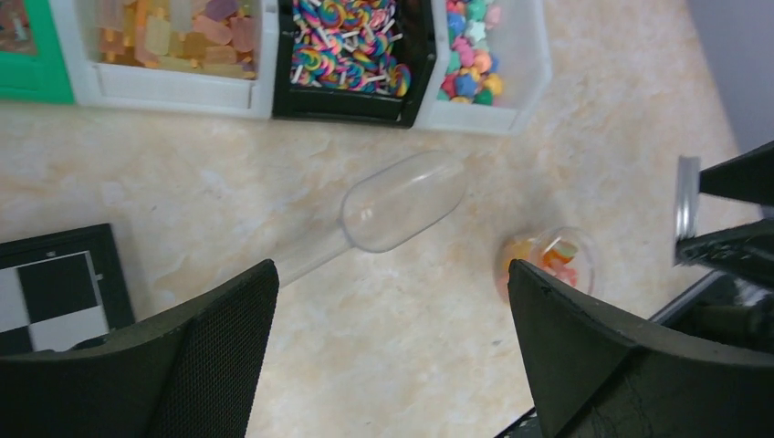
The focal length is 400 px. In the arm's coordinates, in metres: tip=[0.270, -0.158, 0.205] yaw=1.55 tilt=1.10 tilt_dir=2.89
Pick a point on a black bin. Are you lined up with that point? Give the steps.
Black bin: pixel (302, 102)
Spot straight below the gripper: (298, 282)
Gap right in the picture ≈ -0.011 m
Gap up in the picture ≈ 0.135 m
Picture right, in the arm's axes = (cos(yaw), sin(yaw)) = (cos(1.55), sin(1.55)) = (0.021, 1.000)
Picture up, in the arm's axes = (-sin(yaw), cos(yaw)) = (-1.000, 0.021)
Move = gap right · picture right + gap up · picture up = -0.011 · (0.021, 1.000) + 0.135 · (-1.000, 0.021) = (-0.135, -0.008) m
Target = tip + move = (0.270, -0.158) + (-0.135, -0.008) = (0.135, -0.166) m
Distance to move = √((-0.135)² + (-0.008)²) = 0.135 m
Lined up (within 0.02 m)? 0.135 ≥ 0.02, so no
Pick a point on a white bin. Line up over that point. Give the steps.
White bin: pixel (117, 86)
Spot straight below the gripper: (298, 282)
Gap right in the picture ≈ -0.130 m
Gap up in the picture ≈ 0.122 m
Picture right, in the arm's axes = (cos(yaw), sin(yaw)) = (cos(1.55), sin(1.55)) = (0.021, 1.000)
Picture up, in the arm's axes = (-sin(yaw), cos(yaw)) = (-1.000, 0.021)
Move = gap right · picture right + gap up · picture up = -0.130 · (0.021, 1.000) + 0.122 · (-1.000, 0.021) = (-0.125, -0.127) m
Target = tip + move = (0.270, -0.158) + (-0.125, -0.127) = (0.145, -0.285) m
Distance to move = √((-0.125)² + (-0.127)²) = 0.178 m
Already lined up (within 0.02 m)? 0.178 ≥ 0.02, so no
